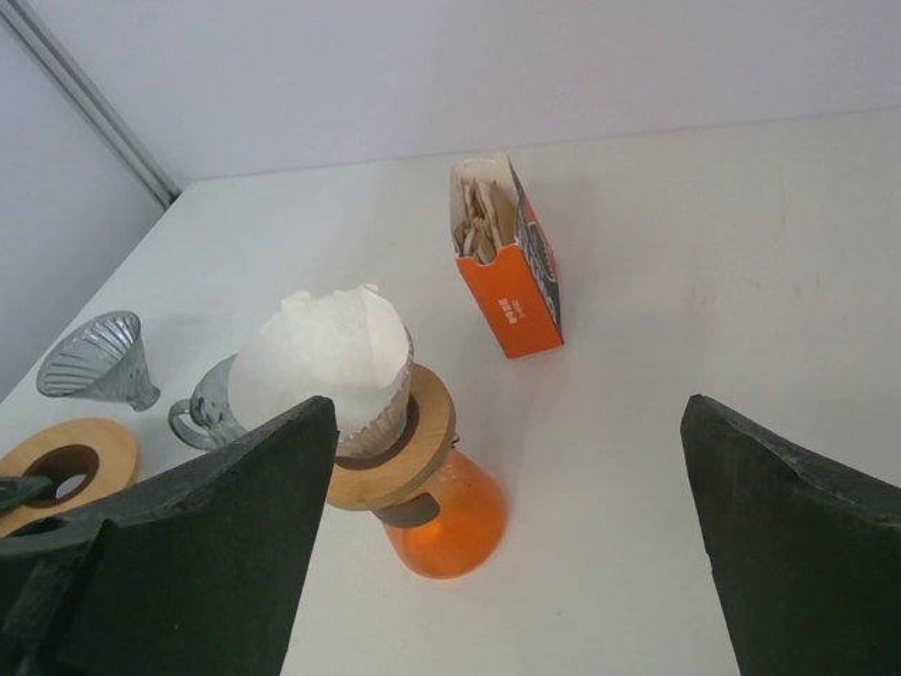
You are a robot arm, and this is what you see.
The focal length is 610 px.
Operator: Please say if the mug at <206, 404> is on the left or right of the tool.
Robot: Left.
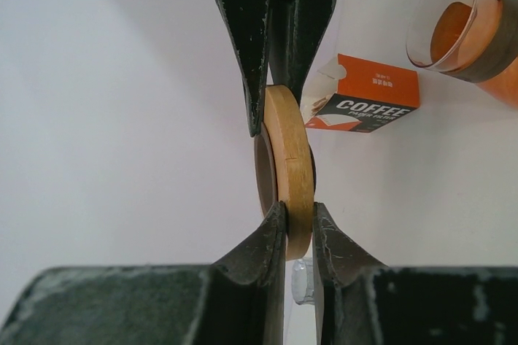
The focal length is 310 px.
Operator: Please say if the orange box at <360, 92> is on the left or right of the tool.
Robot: Right.
